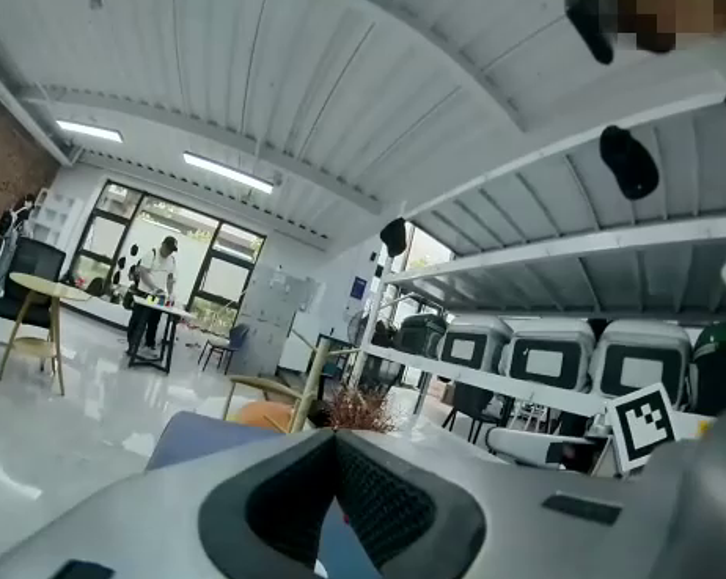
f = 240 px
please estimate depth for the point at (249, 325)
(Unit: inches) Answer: About 136.9 in.
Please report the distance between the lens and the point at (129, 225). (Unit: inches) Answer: About 120.4 in.
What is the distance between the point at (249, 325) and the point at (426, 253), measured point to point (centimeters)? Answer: About 463.3 cm.
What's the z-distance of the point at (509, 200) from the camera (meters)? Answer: About 1.068 m.
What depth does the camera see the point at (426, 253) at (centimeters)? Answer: About 616.1 cm.
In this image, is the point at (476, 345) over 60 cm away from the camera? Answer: Yes.
